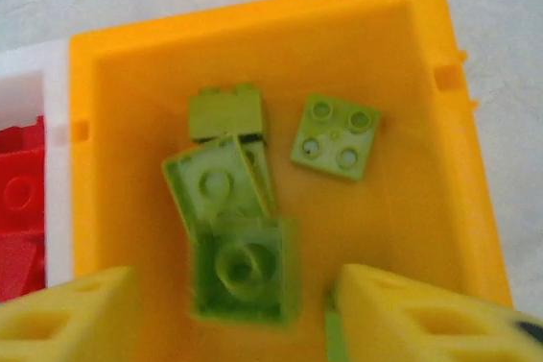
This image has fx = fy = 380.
Operator: how much distance between gripper fingers and the orange bin located at (x=413, y=229)
Roughly is fine.
Robot: 8 cm
Operator: How far to go forward till I'm level with the green brick located at (x=246, y=265)? Roughly is fine.
Robot: 4 cm
